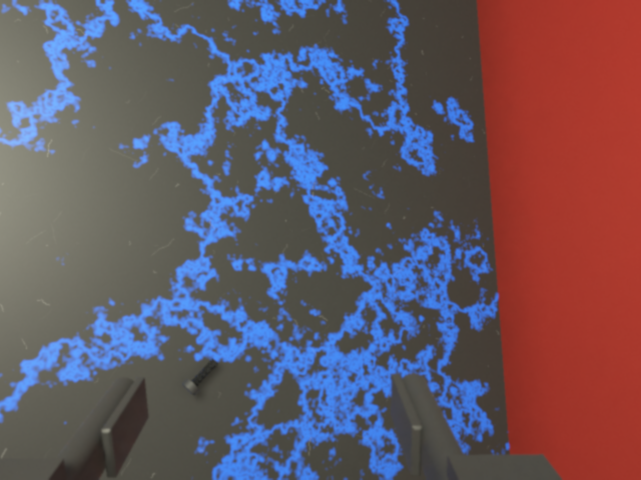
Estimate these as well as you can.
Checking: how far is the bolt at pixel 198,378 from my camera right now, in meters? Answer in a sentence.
Relative to the camera, the bolt at pixel 198,378 sits at a depth of 0.258 meters.
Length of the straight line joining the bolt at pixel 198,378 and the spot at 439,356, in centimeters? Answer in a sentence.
From the bolt at pixel 198,378 to the spot at 439,356 it is 16.8 centimeters.
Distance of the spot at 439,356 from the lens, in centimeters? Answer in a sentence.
The camera is separated from the spot at 439,356 by 33.7 centimeters.
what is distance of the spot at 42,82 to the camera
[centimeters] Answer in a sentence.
Along the camera's viewing axis, the spot at 42,82 is 26.0 centimeters out.
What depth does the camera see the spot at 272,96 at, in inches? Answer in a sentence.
The depth of the spot at 272,96 is 12.7 inches.
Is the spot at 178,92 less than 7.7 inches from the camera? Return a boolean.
False
